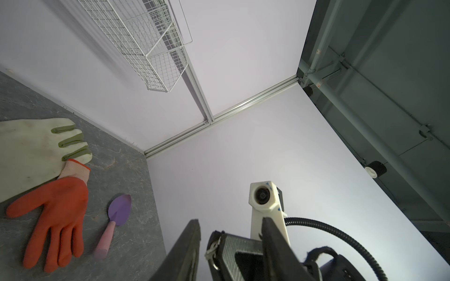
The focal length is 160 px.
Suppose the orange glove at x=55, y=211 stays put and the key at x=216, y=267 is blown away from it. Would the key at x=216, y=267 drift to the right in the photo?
yes
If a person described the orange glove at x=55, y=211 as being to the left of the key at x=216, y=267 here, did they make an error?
no
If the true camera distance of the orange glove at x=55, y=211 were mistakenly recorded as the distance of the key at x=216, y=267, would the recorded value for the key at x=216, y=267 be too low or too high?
too high
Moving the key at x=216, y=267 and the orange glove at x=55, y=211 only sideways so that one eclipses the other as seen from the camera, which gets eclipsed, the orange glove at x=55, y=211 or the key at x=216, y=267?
the orange glove
